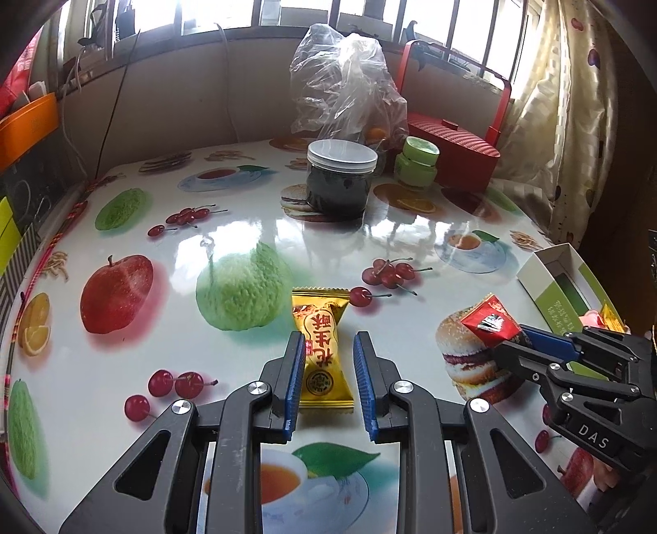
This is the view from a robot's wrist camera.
Give the 3D distance separating the spot at pixel (350,210) and the spot at pixel (415,405).
8.4 inches.
Is the spot at pixel (334,229) or is the spot at pixel (380,323) the farther one from the camera?
The spot at pixel (334,229).
How much distance lies between the spot at pixel (258,279) and the spot at pixel (348,318), point to point?
2.9 inches.
Looking at this photo, what's the depth of the spot at pixel (415,405)?
2.7 inches.
what depth is the spot at pixel (348,318) at
6.8 inches.
Find the distance between the spot at pixel (350,210) and the camera.
9.9 inches.
I need to know which is nearer the camera, the spot at pixel (173,333) or the spot at pixel (258,279).
The spot at pixel (173,333).
Distance of the spot at pixel (380,323) relative to the spot at pixel (173,333)?
5.7 inches.
